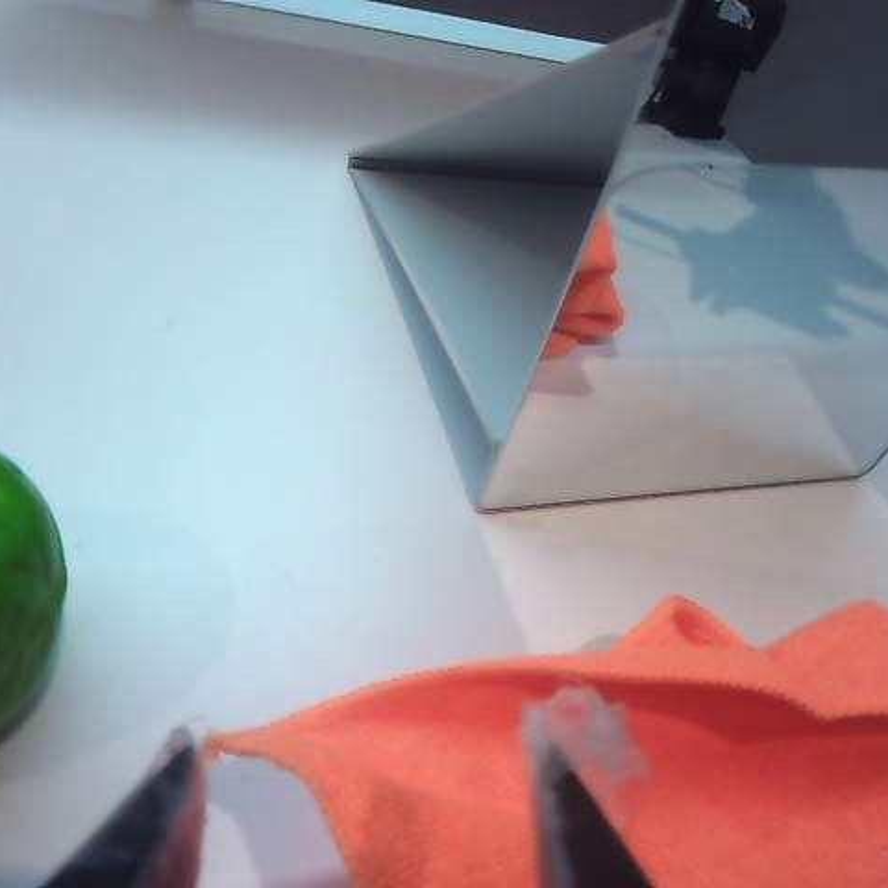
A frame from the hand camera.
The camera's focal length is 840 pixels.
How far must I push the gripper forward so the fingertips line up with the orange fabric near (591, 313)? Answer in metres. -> 0.178 metres.
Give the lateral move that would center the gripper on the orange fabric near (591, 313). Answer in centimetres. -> Right: 5.1 centimetres.
